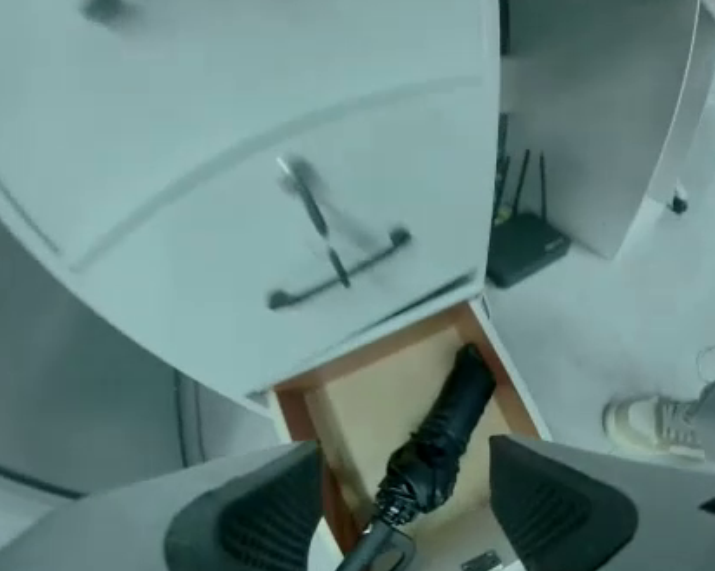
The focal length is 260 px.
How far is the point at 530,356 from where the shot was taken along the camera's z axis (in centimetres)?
45.3

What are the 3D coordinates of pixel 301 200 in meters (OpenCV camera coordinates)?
(-0.038, -0.056, 0.172)

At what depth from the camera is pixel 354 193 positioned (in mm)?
185

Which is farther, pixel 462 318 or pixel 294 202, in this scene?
pixel 462 318

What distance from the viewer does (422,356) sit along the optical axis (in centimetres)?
40.8

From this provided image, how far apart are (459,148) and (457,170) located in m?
0.019

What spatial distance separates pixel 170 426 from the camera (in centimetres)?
54.0

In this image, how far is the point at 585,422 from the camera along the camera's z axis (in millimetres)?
340

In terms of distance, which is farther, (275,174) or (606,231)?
(606,231)

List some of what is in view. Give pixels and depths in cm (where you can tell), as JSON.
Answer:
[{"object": "folded black umbrella", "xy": [434, 441]}, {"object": "open bottom drawer", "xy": [363, 424], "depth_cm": 37.5}]

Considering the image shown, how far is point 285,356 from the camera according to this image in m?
0.261

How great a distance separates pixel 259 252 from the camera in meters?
0.184

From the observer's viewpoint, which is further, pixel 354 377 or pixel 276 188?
pixel 354 377

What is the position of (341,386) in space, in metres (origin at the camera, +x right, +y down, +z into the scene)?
(-0.030, 0.164, 0.411)

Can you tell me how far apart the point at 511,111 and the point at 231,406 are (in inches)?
38.52

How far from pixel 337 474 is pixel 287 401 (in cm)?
14.6

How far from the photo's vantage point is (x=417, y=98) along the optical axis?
0.156 m

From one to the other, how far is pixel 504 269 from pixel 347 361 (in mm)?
435
